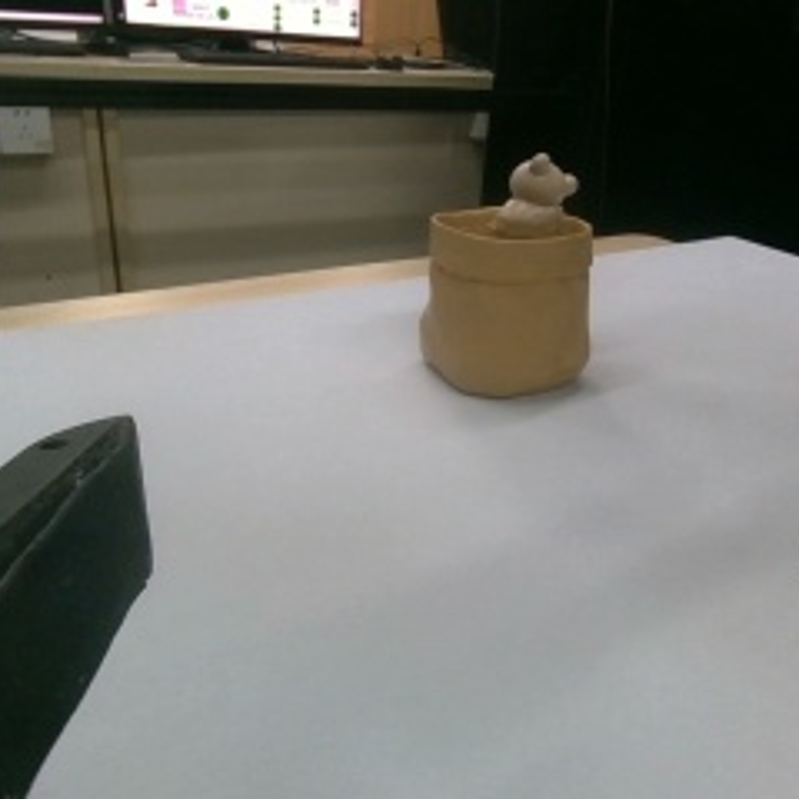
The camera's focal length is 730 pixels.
A gripper closing on the tan cup seen at [507, 304] needs an opening of about 7.4 cm.
The range from the camera to the tan cup seen at [507, 304] is 32.2 cm.
